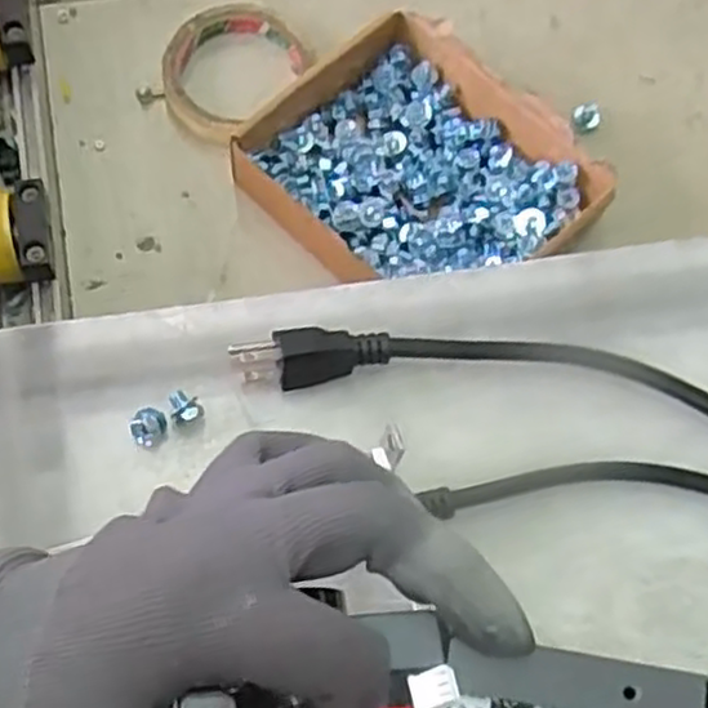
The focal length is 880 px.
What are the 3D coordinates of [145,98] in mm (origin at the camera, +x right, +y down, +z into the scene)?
(-133, -152, 573)

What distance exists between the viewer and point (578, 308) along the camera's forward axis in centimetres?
45.0

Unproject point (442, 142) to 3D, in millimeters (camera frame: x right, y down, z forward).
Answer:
(49, -119, 568)

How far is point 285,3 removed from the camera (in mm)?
627

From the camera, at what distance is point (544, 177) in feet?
1.80

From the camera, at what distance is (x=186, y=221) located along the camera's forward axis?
543mm

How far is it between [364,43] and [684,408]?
295 mm

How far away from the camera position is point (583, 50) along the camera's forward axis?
0.63m

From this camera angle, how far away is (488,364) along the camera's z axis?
1.403 feet

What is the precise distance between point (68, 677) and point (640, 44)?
0.57 meters

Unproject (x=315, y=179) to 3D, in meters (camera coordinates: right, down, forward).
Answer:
(-0.026, -0.097, 0.548)

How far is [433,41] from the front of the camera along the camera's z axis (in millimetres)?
572

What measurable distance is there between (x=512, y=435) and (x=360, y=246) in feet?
0.55

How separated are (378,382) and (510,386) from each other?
62 millimetres

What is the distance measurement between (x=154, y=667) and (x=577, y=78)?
1.715 ft

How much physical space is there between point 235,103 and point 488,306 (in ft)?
0.80

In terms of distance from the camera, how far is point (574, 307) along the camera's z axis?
1.474 ft

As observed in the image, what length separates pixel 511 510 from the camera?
39.8cm
